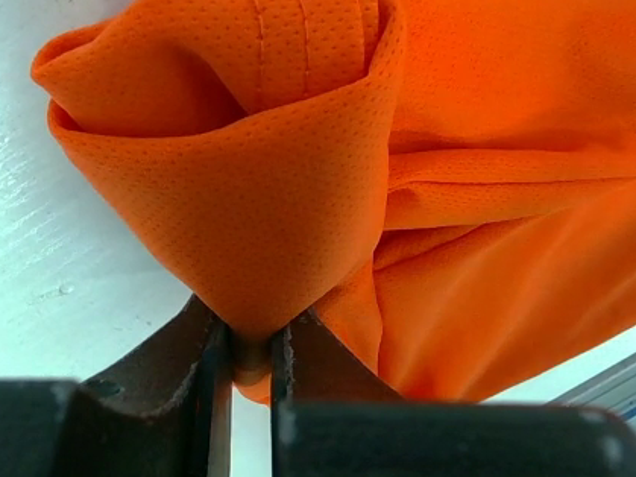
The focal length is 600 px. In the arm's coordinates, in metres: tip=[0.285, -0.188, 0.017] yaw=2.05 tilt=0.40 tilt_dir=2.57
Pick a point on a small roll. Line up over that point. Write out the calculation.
Small roll: at (257, 99)
Spot straight below the gripper: (254, 266)
Offset right in the image ≈ -0.007 m
Offset up in the image ≈ 0.065 m
Image right, in the arm's axes = (cos(yaw), sin(yaw)) = (cos(2.05), sin(2.05)) = (-0.461, 0.887)
Image up, in the arm's axes = (-sin(yaw), cos(yaw)) = (-0.887, -0.461)
Move = offset right · image right + offset up · image up = -0.007 · (-0.461, 0.887) + 0.065 · (-0.887, -0.461) = (-0.054, -0.036) m
New position = tip + move = (0.285, -0.188) + (-0.054, -0.036) = (0.231, -0.224) m
Distance to move = √((-0.054)² + (-0.036)²) = 0.065 m
Lined up to begin with (within 0.02 m)? 0.065 ≥ 0.02, so no
